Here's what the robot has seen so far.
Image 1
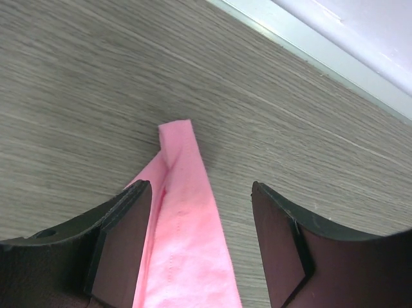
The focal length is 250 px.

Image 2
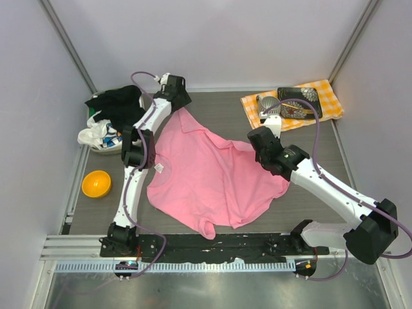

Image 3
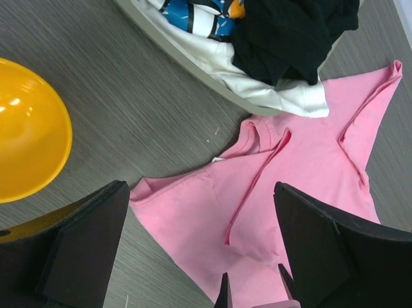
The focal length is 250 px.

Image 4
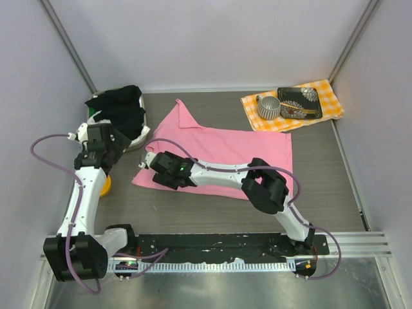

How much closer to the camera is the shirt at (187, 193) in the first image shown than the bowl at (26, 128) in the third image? 5.9 centimetres
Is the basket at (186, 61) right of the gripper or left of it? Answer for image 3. Left
